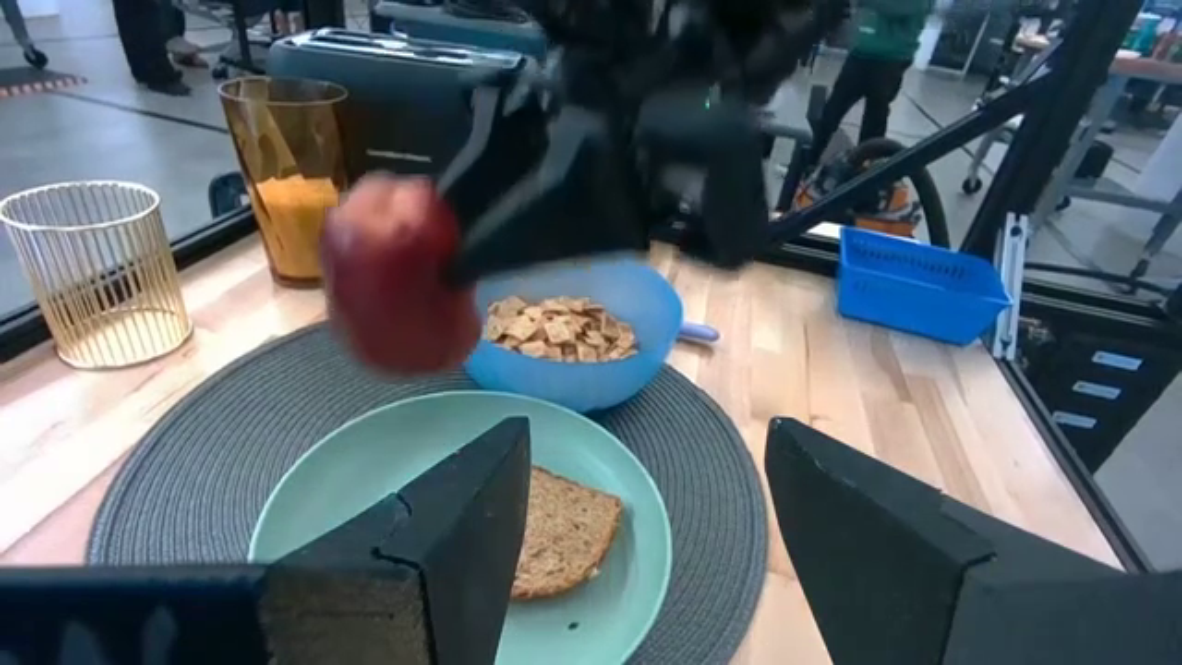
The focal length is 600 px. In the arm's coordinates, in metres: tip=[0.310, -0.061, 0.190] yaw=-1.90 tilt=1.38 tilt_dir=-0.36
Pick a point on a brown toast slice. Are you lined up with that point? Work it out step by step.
Brown toast slice: at (553, 529)
Going straight down, the gripper lands: below the image
Gap right in the image ~ -0.005 m
Gap up in the image ~ 0.129 m
Image right, in the arm's axes = (cos(yaw), sin(yaw)) = (cos(-1.90), sin(-1.90)) = (-0.323, -0.946)
Image up, in the arm's axes = (-sin(yaw), cos(yaw)) = (0.946, -0.323)
Move = gap right * image right + gap up * image up = -0.005 * (-0.323, -0.946) + 0.129 * (0.946, -0.323) = (0.124, -0.037) m
Goal = tip + move = (0.310, -0.061) + (0.124, -0.037) = (0.434, -0.098) m
Length of the move = sqrt(0.124**2 + (-0.037)**2) = 0.129 m
Lined up (within 0.02 m)? 0.129 >= 0.02, so no
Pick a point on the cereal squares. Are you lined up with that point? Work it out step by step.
Cereal squares: at (560, 331)
Going straight down, the gripper lands: below the image
Gap right in the image ~ -0.013 m
Gap up in the image ~ 0.301 m
Image right, in the arm's axes = (cos(yaw), sin(yaw)) = (cos(-1.90), sin(-1.90)) = (-0.323, -0.946)
Image up, in the arm's axes = (-sin(yaw), cos(yaw)) = (0.946, -0.323)
Move = gap right * image right + gap up * image up = -0.013 * (-0.323, -0.946) + 0.301 * (0.946, -0.323) = (0.289, -0.085) m
Goal = tip + move = (0.310, -0.061) + (0.289, -0.085) = (0.599, -0.146) m
Length of the move = sqrt(0.289**2 + (-0.085)**2) = 0.301 m
Lined up (within 0.02 m)? 0.301 >= 0.02, so no
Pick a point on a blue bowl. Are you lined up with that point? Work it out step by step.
Blue bowl: at (628, 362)
Going straight down, the gripper lands: below the image
Gap right in the image ~ 0.031 m
Gap up in the image ~ 0.229 m
Image right, in the arm's axes = (cos(yaw), sin(yaw)) = (cos(-1.90), sin(-1.90)) = (-0.323, -0.946)
Image up, in the arm's axes = (-sin(yaw), cos(yaw)) = (0.946, -0.323)
Move = gap right * image right + gap up * image up = 0.031 * (-0.323, -0.946) + 0.229 * (0.946, -0.323) = (0.207, -0.103) m
Goal = tip + move = (0.310, -0.061) + (0.207, -0.103) = (0.517, -0.164) m
Length of the move = sqrt(0.207**2 + (-0.103)**2) = 0.231 m
Lined up (within 0.02 m)? 0.231 >= 0.02, so no
